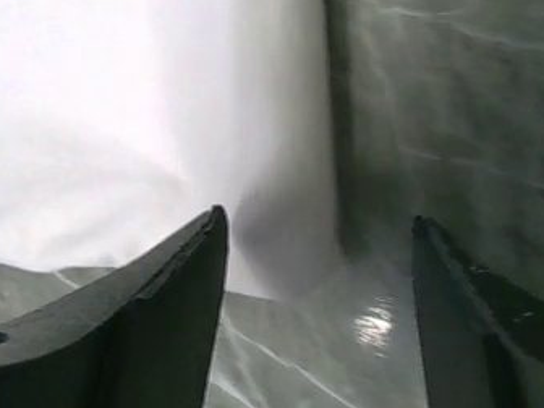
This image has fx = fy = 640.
Which has the lower depth value, the surface at x=229, y=306 or the surface at x=418, y=131?

the surface at x=418, y=131

Order the surface at x=217, y=382 and the surface at x=345, y=263 by distance to the camera: which is closest?

the surface at x=345, y=263

How far are the surface at x=217, y=382 and the shirt at x=72, y=7 from each other?

120 mm

